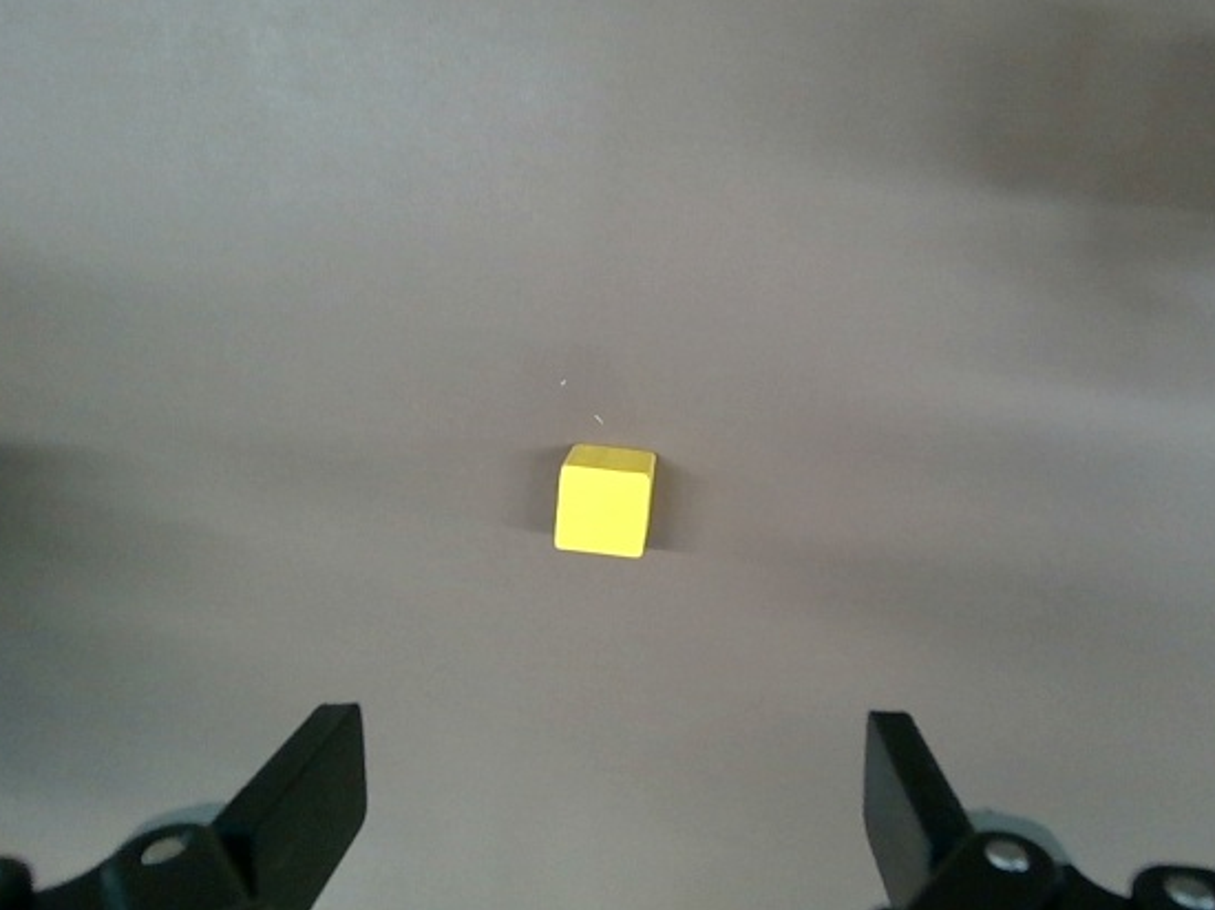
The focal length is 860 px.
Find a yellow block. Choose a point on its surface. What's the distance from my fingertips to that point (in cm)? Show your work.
Where the fingertips would meet: at (622, 732), depth ≈ 16.4 cm
Yellow block: at (608, 482), depth ≈ 46.9 cm
Ahead = object depth − fingertip depth = 46.9 − 16.4 = 30.5 cm
Right of the fingertips ≈ -2.8 cm
Down from the fingertips ≈ -2.6 cm
Total distance = √(ahead² + right² + down²) = √(30.5² + (-2.8)² + (-2.6)²) = 30.7 cm
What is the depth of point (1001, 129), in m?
0.466
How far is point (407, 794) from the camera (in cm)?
57.5
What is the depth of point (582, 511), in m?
0.472
